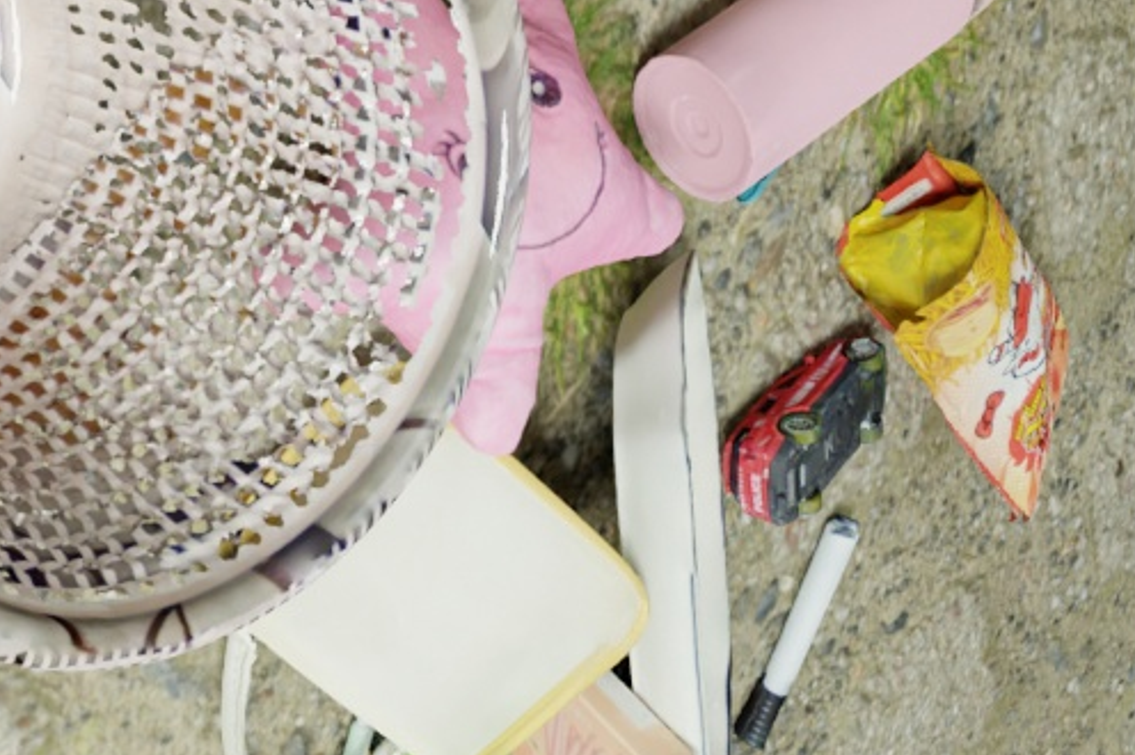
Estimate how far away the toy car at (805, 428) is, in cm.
100.3
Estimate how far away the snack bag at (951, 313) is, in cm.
105.1
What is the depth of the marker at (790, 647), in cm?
109.6
